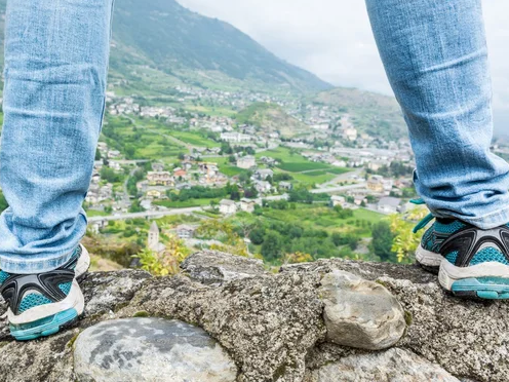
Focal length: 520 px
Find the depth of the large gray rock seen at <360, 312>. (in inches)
About 22.2 inches

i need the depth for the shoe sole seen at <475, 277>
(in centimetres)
About 57.2 centimetres

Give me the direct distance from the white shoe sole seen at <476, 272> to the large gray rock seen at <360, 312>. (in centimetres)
About 13.6 centimetres

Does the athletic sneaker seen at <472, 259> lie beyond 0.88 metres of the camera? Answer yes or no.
No

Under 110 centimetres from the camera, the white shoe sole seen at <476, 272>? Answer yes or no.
Yes

